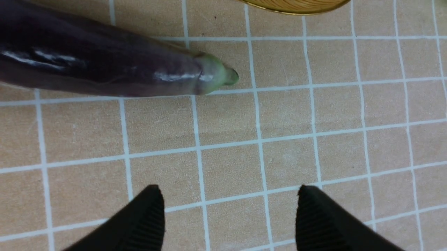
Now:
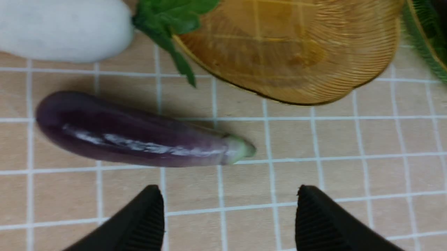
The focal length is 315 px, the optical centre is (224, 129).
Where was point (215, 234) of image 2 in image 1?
[193, 176]
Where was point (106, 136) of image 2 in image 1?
[35, 50]
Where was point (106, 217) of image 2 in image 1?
[53, 161]
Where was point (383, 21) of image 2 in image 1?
out of view
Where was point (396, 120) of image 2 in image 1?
[396, 41]
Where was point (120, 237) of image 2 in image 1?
on the gripper
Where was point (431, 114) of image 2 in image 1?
[434, 34]
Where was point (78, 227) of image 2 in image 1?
[15, 176]
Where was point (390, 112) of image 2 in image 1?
[391, 31]
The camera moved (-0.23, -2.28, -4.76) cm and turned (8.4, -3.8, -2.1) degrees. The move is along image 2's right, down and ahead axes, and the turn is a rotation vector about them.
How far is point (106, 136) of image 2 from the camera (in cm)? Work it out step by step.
Match in image 1: (35, 50)
Lens distortion: small
Without the rotation = (35, 50) rotated by (-8.4, 3.8, 2.1) degrees = (69, 94)
Parallax in y = 94 − 136 = -42 px
Pixels from centre = 94 − 129 = -35 px
Depth = (focal length × move down − pixels from centre × move ahead) ÷ parallax = (315 × (-2.28) − (-35) × (-4.76)) ÷ (-42) = (-718.2 − 166.6) ÷ (-42) = -884.8 ÷ (-42) = 21.1 cm
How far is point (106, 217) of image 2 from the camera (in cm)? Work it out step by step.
Match in image 1: (53, 161)
Lens distortion: small
Without the rotation = (53, 161) rotated by (-8.4, 3.8, 2.1) degrees = (74, 201)
Parallax in x = 74 − 106 = -32 px
Pixels from centre = 74 − 224 = -150 px
Depth = (focal length × move right − pixels from centre × move ahead) ÷ parallax = (315 × (-0.23) − (-150) × (-4.76)) ÷ (-32) = (-72.45 − 714) ÷ (-32) = -786.45 ÷ (-32) = 24.6 cm
